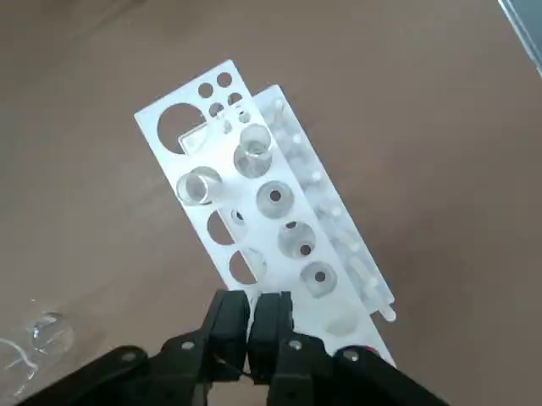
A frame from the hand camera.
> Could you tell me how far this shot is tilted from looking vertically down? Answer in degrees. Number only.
3
